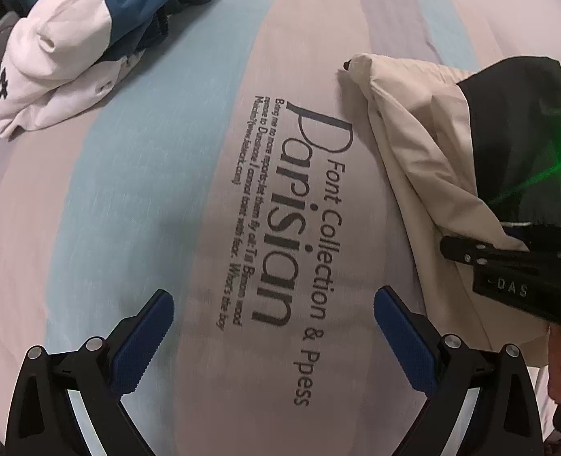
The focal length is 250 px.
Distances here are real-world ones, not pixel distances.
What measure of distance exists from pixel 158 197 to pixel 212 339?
4.77 inches

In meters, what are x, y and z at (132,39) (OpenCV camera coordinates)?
(-0.152, -0.197, 0.167)

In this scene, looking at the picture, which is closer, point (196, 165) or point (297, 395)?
point (297, 395)

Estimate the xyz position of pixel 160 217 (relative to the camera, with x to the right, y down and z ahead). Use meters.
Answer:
(-0.095, -0.008, 0.182)

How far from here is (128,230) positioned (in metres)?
0.175

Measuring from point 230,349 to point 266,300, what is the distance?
46mm

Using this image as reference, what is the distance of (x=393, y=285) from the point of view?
0.622 feet

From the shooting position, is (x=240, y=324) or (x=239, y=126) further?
(x=239, y=126)

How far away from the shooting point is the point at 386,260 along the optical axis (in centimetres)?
19.3

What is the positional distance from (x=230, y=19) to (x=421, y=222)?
35.2 centimetres

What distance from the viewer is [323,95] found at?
0.239 meters

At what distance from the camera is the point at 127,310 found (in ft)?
0.521

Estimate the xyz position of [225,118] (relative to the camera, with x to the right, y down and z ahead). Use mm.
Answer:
(-52, -104, 216)

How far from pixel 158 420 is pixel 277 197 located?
0.214m

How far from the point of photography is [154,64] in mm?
222

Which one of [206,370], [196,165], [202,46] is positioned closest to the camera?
[206,370]

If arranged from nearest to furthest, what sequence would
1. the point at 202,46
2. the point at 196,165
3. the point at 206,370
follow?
the point at 206,370 → the point at 196,165 → the point at 202,46

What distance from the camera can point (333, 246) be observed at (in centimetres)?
19.0

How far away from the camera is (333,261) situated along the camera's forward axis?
0.188 meters

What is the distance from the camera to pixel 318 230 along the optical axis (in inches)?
7.56

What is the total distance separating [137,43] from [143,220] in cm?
19.9

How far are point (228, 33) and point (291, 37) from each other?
0.084 meters

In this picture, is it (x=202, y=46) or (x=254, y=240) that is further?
(x=202, y=46)
